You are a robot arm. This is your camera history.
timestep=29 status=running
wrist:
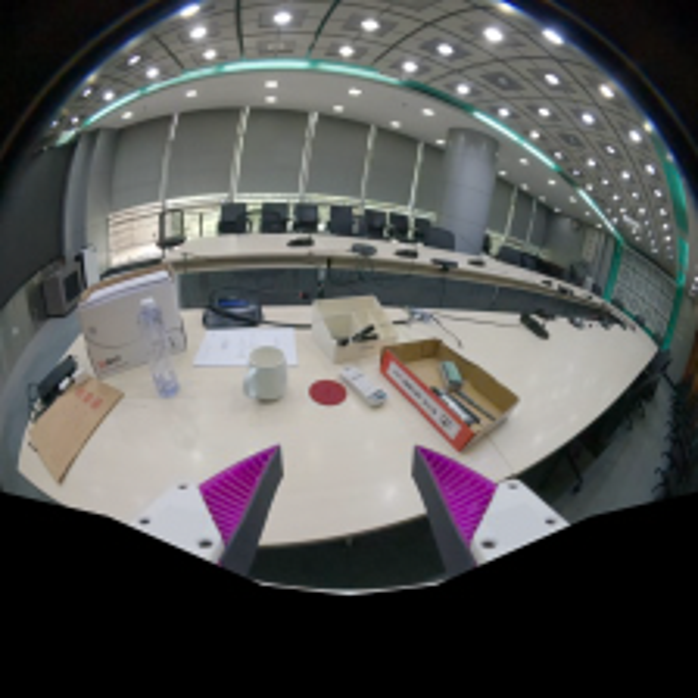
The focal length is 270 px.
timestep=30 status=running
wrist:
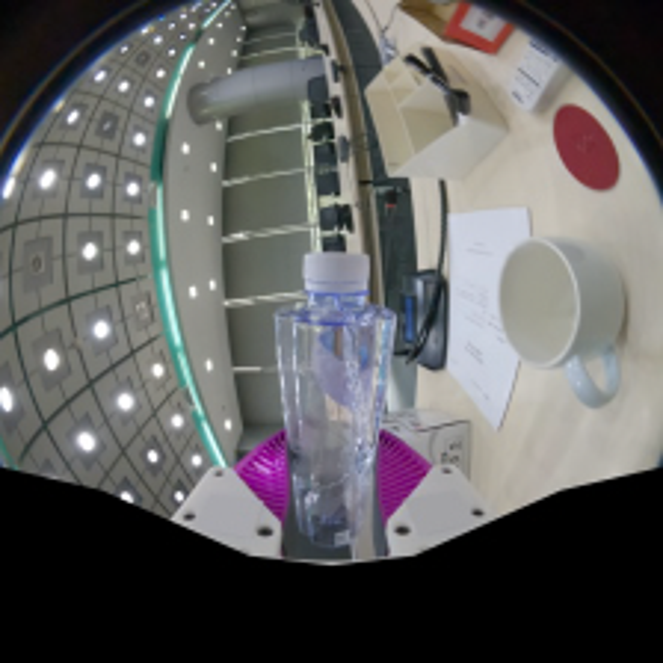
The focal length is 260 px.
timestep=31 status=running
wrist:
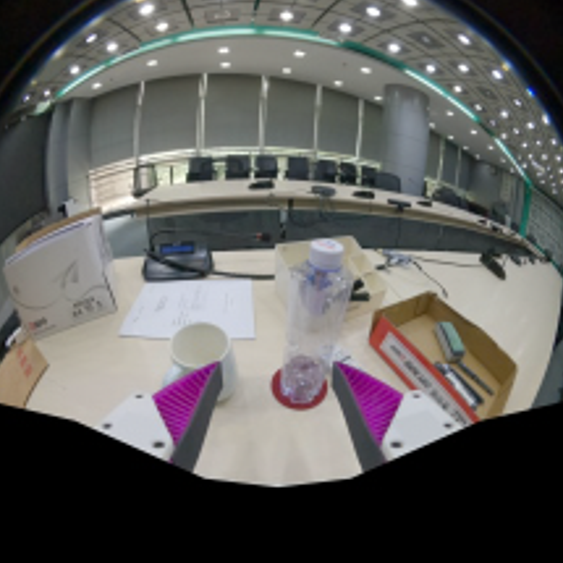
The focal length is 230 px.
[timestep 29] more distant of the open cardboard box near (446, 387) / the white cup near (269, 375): the open cardboard box
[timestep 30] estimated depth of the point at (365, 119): 1271 millimetres
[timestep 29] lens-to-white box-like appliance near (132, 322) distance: 525 millimetres
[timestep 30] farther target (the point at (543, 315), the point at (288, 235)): the point at (288, 235)
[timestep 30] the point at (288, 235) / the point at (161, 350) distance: 3352 millimetres
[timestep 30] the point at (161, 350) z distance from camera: 2632 millimetres
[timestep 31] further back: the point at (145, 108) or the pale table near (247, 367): the point at (145, 108)
